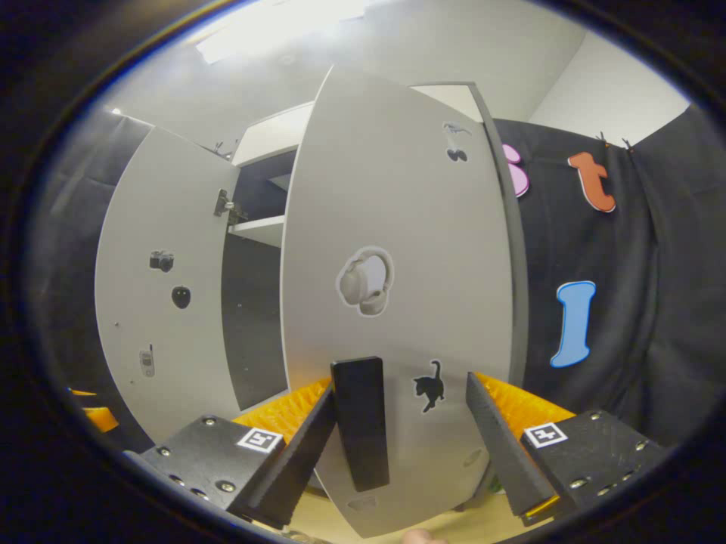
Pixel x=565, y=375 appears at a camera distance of 50.9 cm.
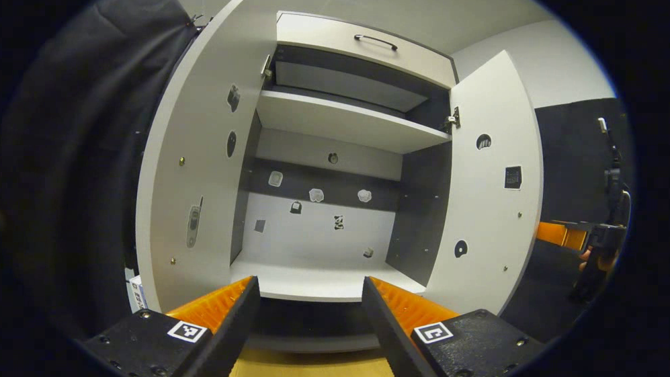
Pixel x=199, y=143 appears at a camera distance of 16.0 cm.
